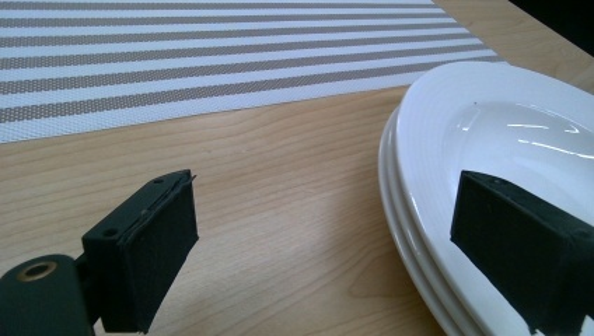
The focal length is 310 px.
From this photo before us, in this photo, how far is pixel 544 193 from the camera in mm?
192

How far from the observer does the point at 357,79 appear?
254 mm

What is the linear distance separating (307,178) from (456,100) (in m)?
0.099

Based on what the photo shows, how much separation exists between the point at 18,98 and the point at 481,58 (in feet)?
1.315

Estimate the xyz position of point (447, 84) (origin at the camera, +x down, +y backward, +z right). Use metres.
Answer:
(-0.050, -0.180, 0.089)

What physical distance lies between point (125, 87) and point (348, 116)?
0.492 feet

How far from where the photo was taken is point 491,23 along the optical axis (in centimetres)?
39.8

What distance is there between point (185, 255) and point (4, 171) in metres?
0.125

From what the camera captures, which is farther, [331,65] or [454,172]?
[331,65]

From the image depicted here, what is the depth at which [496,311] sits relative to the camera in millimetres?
99

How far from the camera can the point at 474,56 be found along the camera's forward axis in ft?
1.079

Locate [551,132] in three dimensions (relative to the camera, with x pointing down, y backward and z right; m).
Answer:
(-0.024, -0.199, 0.168)

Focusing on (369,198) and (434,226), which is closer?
(434,226)

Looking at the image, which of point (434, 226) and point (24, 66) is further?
point (24, 66)

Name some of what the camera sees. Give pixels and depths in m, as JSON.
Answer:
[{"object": "top plate", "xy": [489, 119], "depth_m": 0.192}]

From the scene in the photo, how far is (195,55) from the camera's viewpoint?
22.5 centimetres

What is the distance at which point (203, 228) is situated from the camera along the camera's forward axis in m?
0.149

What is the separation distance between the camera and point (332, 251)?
0.157 metres
